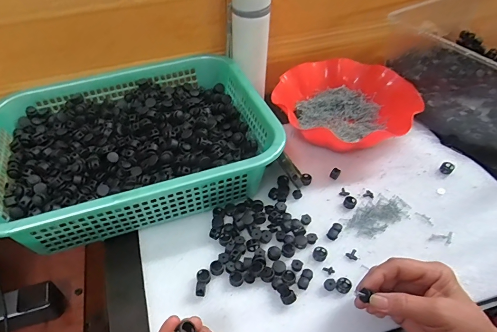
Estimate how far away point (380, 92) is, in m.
0.550
